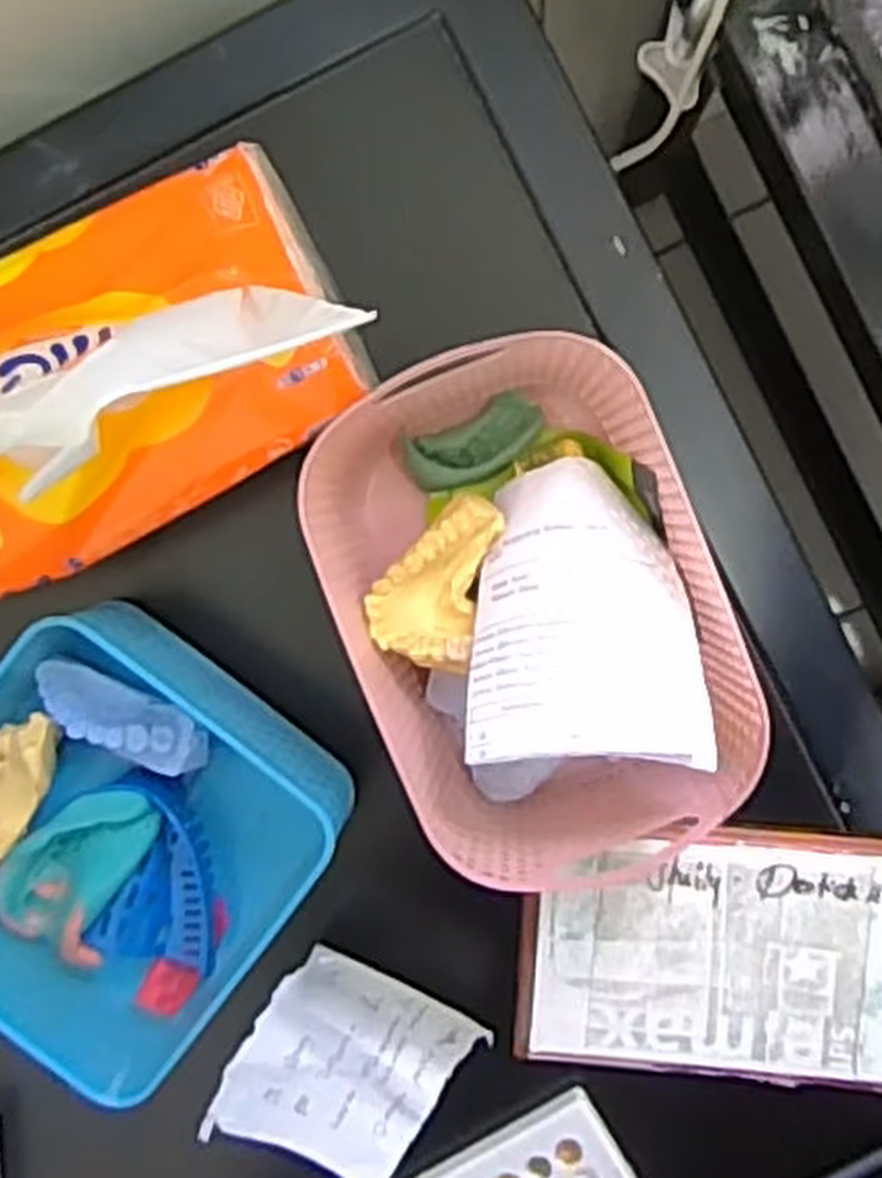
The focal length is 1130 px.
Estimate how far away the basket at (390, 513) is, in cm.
39.3
